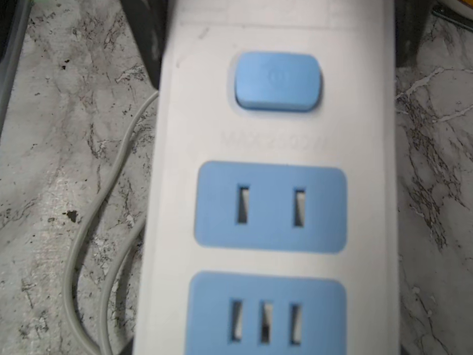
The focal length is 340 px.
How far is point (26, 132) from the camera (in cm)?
30.0
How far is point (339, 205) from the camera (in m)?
0.07
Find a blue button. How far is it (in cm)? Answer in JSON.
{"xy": [276, 79], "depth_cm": 7.8}
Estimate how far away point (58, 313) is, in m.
0.24
